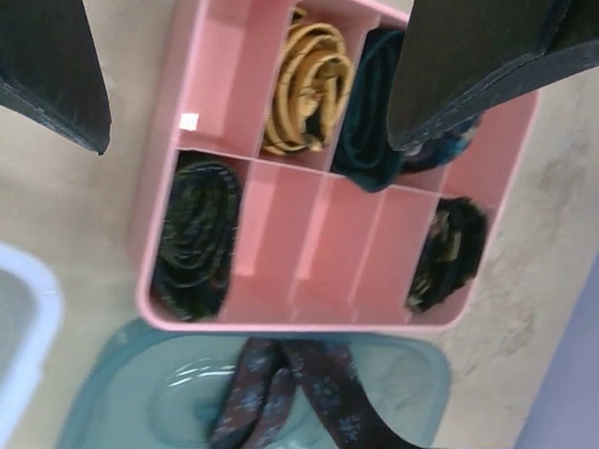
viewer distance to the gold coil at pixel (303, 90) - 31.3 centimeters
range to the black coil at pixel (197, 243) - 32.5 centimeters
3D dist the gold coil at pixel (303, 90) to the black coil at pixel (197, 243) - 12.3 centimeters
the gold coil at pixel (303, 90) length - 9.1 centimeters
